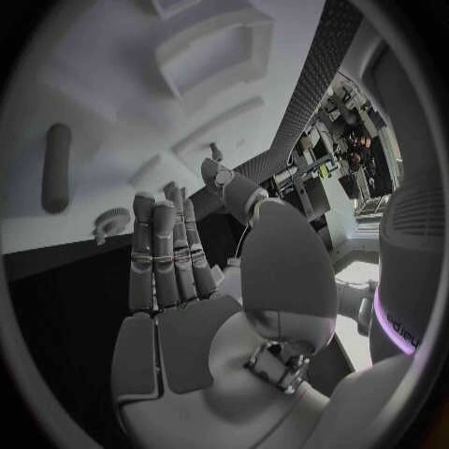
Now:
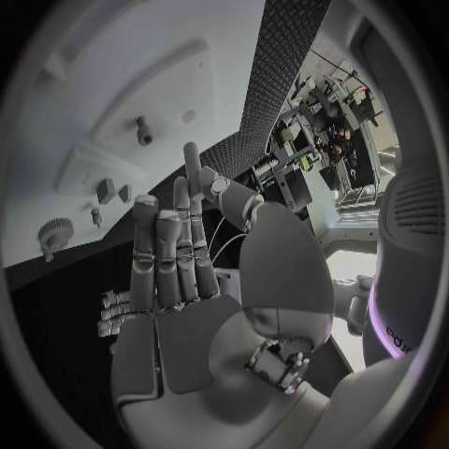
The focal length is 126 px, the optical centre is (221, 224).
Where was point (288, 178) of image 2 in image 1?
[307, 185]
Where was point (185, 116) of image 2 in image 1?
[238, 143]
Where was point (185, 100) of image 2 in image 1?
[242, 134]
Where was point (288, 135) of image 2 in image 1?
[308, 143]
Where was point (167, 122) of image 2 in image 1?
[227, 147]
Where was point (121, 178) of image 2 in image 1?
[183, 182]
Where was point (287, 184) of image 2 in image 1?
[306, 192]
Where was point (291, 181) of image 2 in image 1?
[310, 189]
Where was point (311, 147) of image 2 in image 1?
[330, 155]
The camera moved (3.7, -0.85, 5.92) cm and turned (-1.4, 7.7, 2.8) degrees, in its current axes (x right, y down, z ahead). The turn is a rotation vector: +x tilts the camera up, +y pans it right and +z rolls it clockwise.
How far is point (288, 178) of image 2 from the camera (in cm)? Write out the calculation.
Same point in image 1: (307, 185)
Lens distortion: too large to triangulate
Estimated depth ≈ 124.9 cm
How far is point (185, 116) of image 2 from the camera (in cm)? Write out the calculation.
Same point in image 1: (238, 143)
Lens distortion: too large to triangulate
Estimated depth ≈ 11.6 cm
